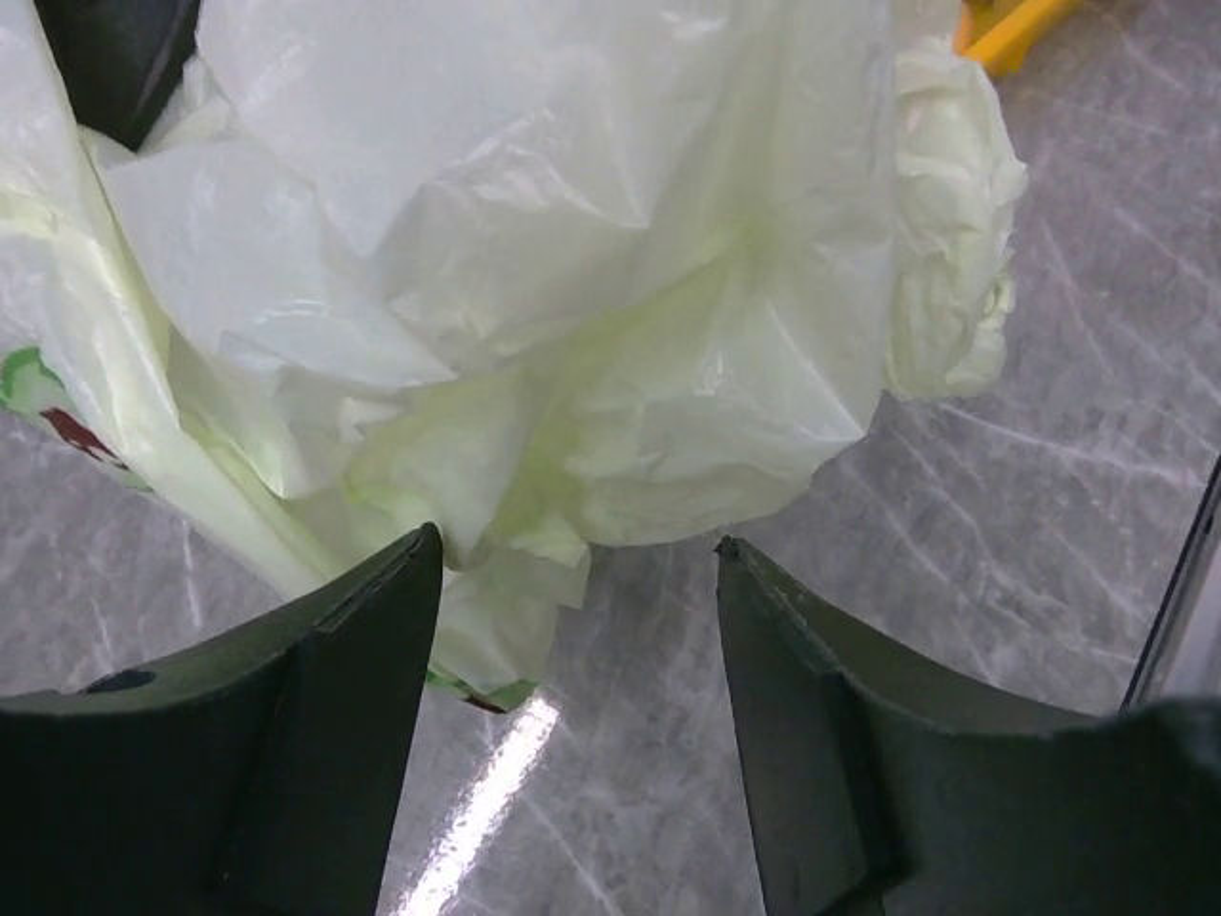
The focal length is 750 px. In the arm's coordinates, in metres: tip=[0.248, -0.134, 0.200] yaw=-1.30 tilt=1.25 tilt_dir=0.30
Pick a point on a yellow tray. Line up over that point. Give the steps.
Yellow tray: pixel (998, 29)
Going straight down, the gripper lands at: (637, 660)
Offset right in the picture ≈ 0.179 m
Offset up in the picture ≈ 0.289 m
Picture right, in the arm's axes = (cos(yaw), sin(yaw)) = (cos(-1.30), sin(-1.30)) = (0.267, -0.964)
Picture up, in the arm's axes = (-sin(yaw), cos(yaw)) = (0.964, 0.267)
Move = offset right × picture right + offset up × picture up = 0.179 × (0.267, -0.964) + 0.289 × (0.964, 0.267) = (0.326, -0.095) m
Goal = tip + move = (0.248, -0.134) + (0.326, -0.095) = (0.574, -0.229) m
Distance to move = √(0.326² + (-0.095)²) = 0.340 m
Lined up to begin with (within 0.02 m)? 0.340 ≥ 0.02, so no
